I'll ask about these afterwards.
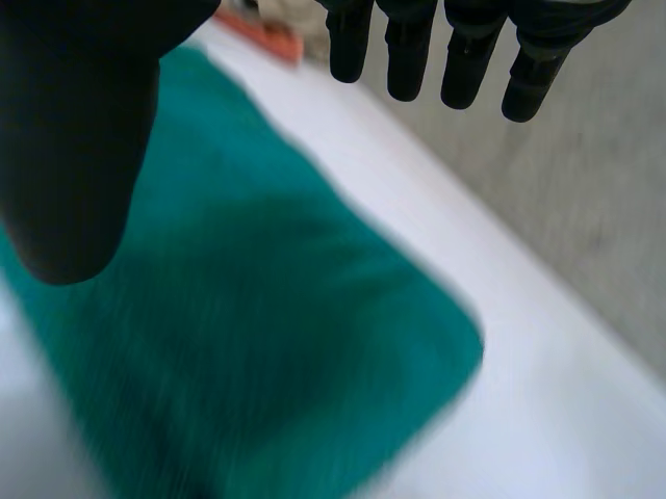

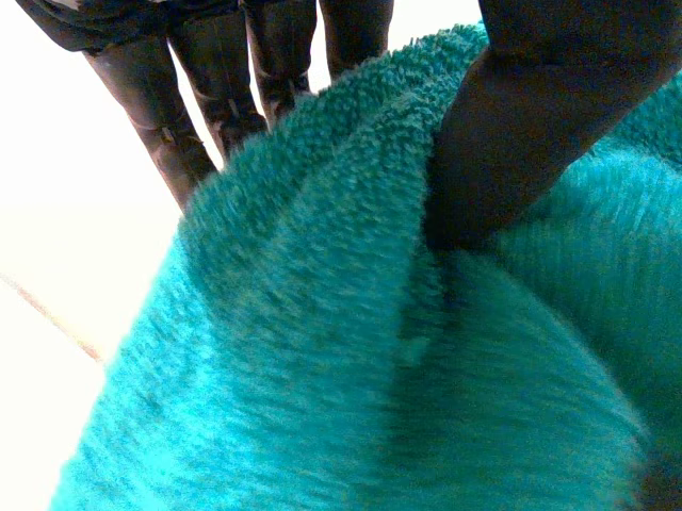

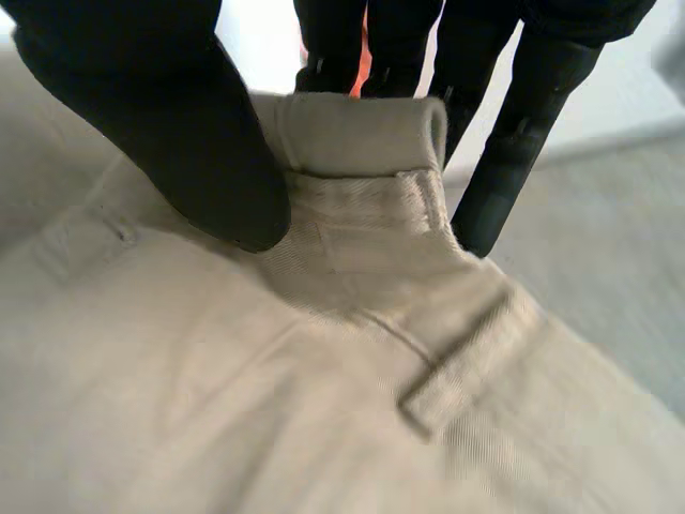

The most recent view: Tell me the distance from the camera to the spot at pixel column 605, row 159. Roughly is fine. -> Approx. 775 mm.
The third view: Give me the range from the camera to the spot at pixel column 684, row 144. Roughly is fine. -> Approx. 729 mm.
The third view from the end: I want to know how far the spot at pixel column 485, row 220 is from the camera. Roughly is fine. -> Approx. 558 mm.
